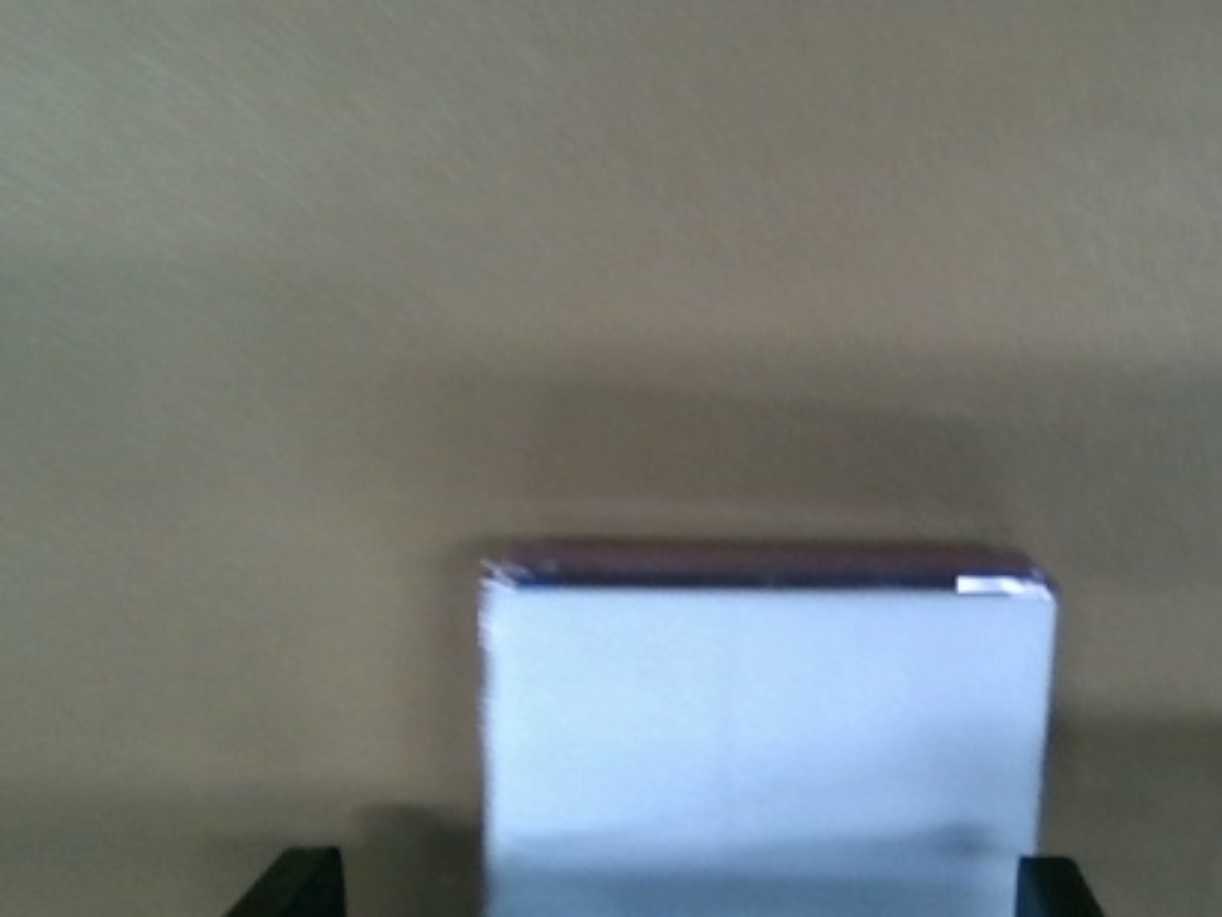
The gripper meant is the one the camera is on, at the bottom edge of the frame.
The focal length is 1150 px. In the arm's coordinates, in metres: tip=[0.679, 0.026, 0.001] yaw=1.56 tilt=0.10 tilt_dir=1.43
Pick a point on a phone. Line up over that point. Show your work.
Phone: pixel (760, 853)
Spot straight below the gripper: (691, 885)
Gap right in the image ≈ 0.009 m
Gap up in the image ≈ 0.008 m
Image right, in the arm's axes = (cos(yaw), sin(yaw)) = (cos(1.56), sin(1.56)) = (0.011, 1.000)
Image up, in the arm's axes = (-sin(yaw), cos(yaw)) = (-1.000, 0.011)
Move = gap right × image right + gap up × image up = 0.009 × (0.011, 1.000) + 0.008 × (-1.000, 0.011) = (-0.008, 0.009) m
Target = tip + move = (0.679, 0.026) + (-0.008, 0.009) = (0.671, 0.035) m
Distance to move = √((-0.008)² + 0.009²) = 0.012 m
Lined up before moving (within 0.02 m)? 0.012 < 0.02, so yes
